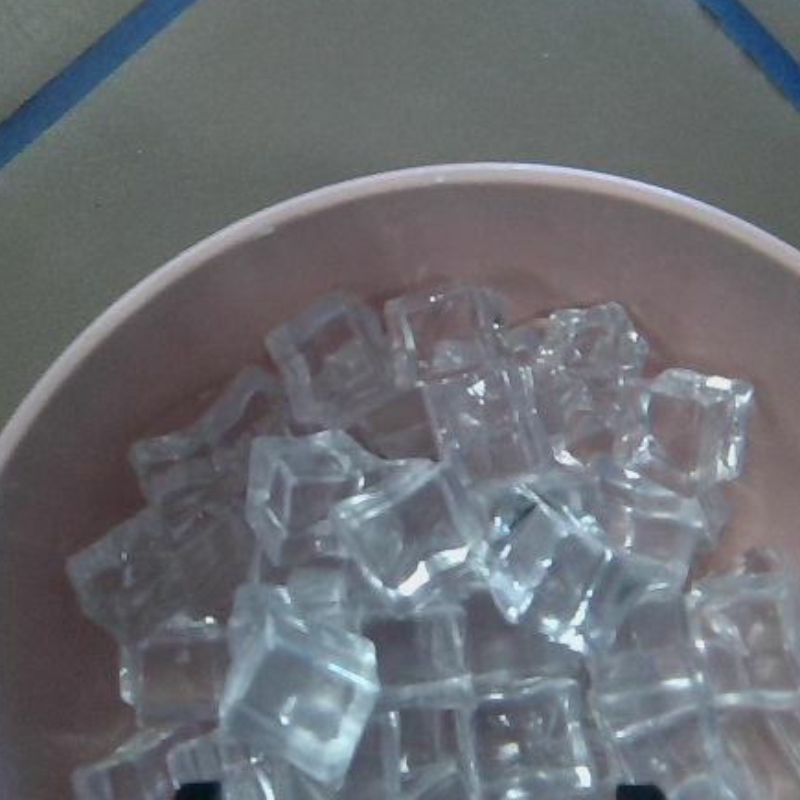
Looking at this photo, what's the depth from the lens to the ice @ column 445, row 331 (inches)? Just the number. 7.6
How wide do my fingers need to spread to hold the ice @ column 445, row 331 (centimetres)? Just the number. 2.5
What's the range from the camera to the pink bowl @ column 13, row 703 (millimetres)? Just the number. 167
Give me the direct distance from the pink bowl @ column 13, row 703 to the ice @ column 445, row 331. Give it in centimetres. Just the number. 11.8
